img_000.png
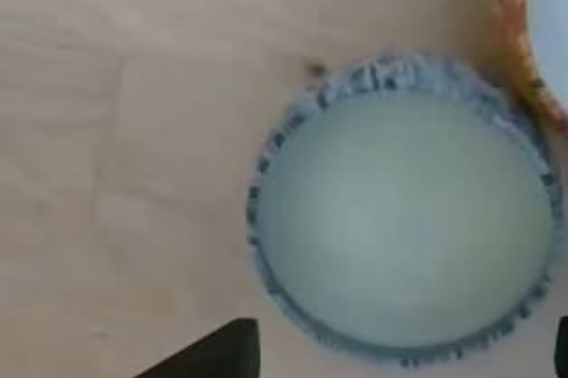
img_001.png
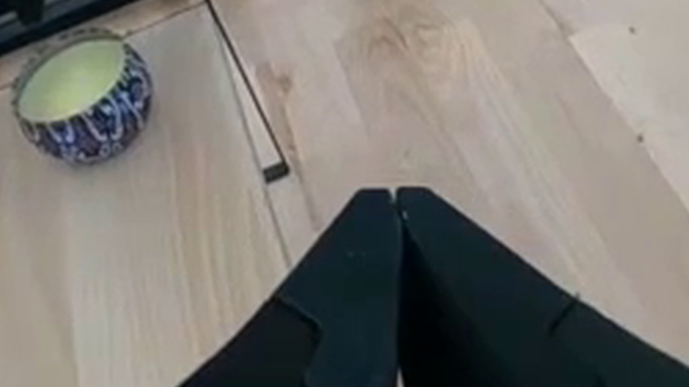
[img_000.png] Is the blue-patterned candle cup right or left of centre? right
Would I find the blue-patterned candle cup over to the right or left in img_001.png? left
